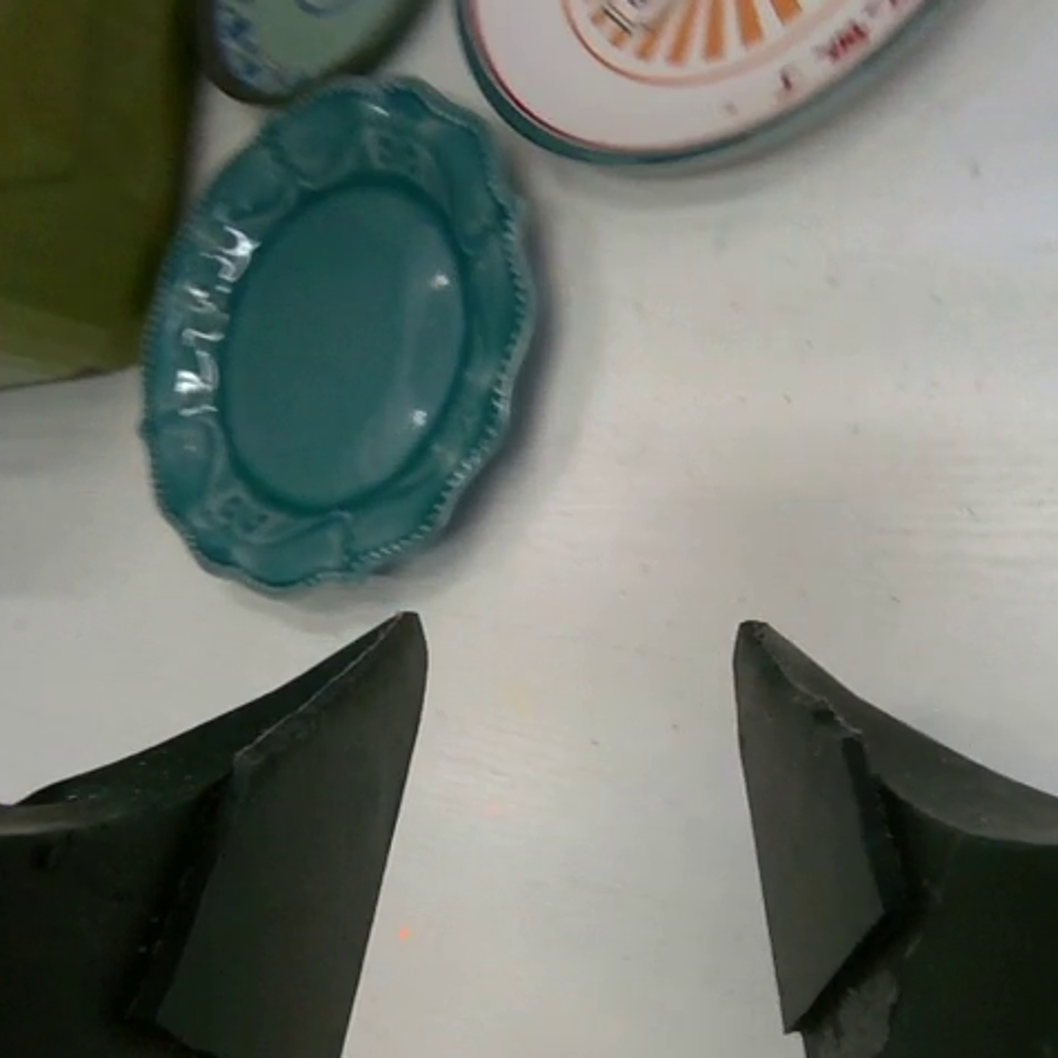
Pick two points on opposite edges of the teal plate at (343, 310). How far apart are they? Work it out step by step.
Real size ≈ 19.7 cm
Opposite edges: (272, 589), (403, 81)
Size in the image = √((403 − 272)² + (589 − 81)²) = 525 px
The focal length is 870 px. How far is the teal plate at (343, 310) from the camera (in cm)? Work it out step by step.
Distance from the camera = focal length × real size ÷ size in the image = 870 × 19.7 ÷ 525 = 32.6 cm
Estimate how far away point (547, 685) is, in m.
0.29
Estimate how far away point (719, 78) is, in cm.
27.8
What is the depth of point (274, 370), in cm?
36.4
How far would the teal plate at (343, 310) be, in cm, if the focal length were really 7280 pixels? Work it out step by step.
Distance from the camera = focal length × real size ÷ size in the image = 7280 × 19.7 ÷ 525 = 273.2 cm
